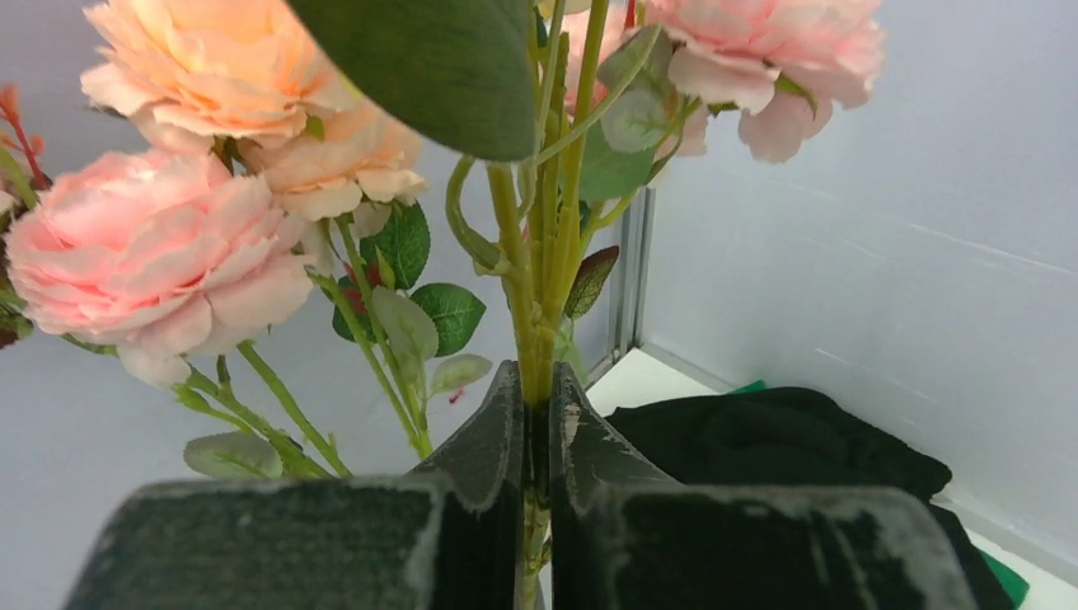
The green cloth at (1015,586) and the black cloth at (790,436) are 19.2cm apart.
